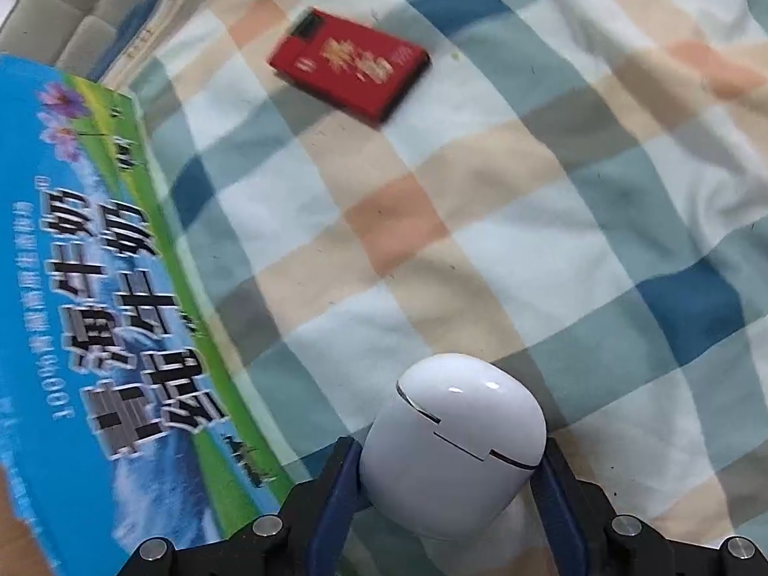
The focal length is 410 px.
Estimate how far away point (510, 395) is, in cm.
10.4
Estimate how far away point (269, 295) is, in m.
0.156
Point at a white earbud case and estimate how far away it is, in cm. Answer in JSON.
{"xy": [455, 443], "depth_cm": 10.2}
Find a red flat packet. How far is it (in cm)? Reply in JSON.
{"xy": [350, 65], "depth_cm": 13.4}
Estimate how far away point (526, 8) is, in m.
0.119
